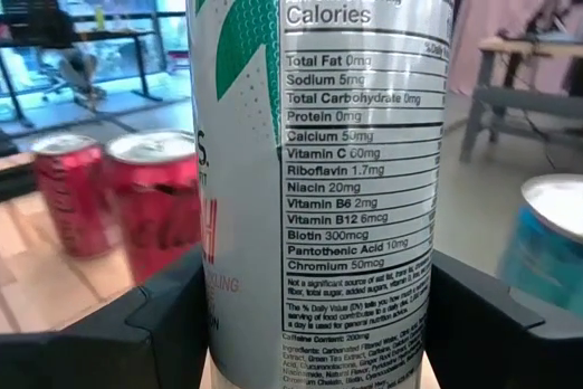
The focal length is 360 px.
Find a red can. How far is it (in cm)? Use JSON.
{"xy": [68, 152], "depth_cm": 32.5}
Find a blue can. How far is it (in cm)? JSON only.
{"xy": [572, 262], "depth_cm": 11.4}
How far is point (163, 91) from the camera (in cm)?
398.2
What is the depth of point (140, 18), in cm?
357.2
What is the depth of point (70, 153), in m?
0.325
